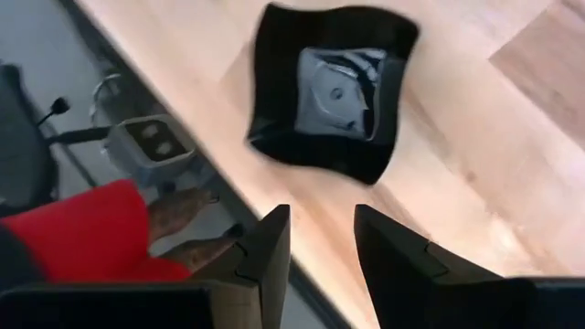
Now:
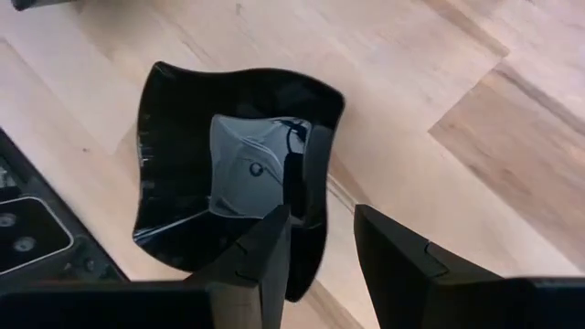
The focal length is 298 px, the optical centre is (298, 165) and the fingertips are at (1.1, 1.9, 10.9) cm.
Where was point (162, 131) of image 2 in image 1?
[267, 59]
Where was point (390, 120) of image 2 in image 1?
[456, 48]
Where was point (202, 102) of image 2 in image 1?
[297, 36]
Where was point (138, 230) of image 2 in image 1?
[251, 135]
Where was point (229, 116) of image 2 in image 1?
[317, 48]
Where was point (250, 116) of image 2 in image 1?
[336, 47]
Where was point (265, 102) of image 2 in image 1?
[350, 35]
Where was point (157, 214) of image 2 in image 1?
[262, 125]
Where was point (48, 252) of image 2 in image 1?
[178, 155]
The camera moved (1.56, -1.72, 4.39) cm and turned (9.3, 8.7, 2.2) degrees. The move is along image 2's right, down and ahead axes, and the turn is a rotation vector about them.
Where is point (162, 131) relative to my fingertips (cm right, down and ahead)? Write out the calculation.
Same point in image 1: (267, 59)
Lens distortion: small
Corrected for the turn = (267, 59) rotated by (-9.3, -8.7, -2.2) degrees = (219, 111)
Shift in x = 219 - 162 = 57 px
Pixels from centre = 219 - 298 = -79 px
Depth = (focal length × move right - pixels from centre × move ahead) / shift = (298 × 1.56 - (-79) × 4.39) / 57 = (464.88 - (-346.81)) / 57 = 811.69 / 57 = 14.2 cm
Right of the camera = (x - centre x) × depth / focal length = (162 - 298) × 14.2 / 298 = -6.5 cm
Down from the camera = (y - centre y) × depth / focal length = (131 - 165) × 14.2 / 298 = -1.6 cm
Offset = (right, down, depth) - fingertips = (-6.5, -1.6, 14.2) - (1.1, 1.9, 10.9) = (-7.6, -3.5, 3.3) cm
Between the fingers? no
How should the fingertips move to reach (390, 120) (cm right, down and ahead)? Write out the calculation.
Same point in image 1: (456, 48)
Lens distortion: small
Corrected for the turn = (456, 48) rotated by (-9.3, -8.7, -2.2) degrees = (393, 102)
Shift in y = 102 - 120 = -18 px
Pixels from centre = 102 - 165 = -63 px
Depth = (focal length × move down - pixels from centre × move ahead) / shift = (298 × (-1.72) - (-63) × 4.39) / (-18) = (-512.56 - (-276.57)) / (-18) = -235.99 / (-18) = 13.1 cm
Right of the camera = (x - centre x) × depth / focal length = (390 - 298) × 13.1 / 298 = 4.0 cm
Down from the camera = (y - centre y) × depth / focal length = (120 - 165) × 13.1 / 298 = -2.0 cm
Offset = (right, down, depth) - fingertips = (4.0, -2.0, 13.1) - (1.1, 1.9, 10.9) = (2.9, -3.9, 2.2) cm
Between the fingers? no
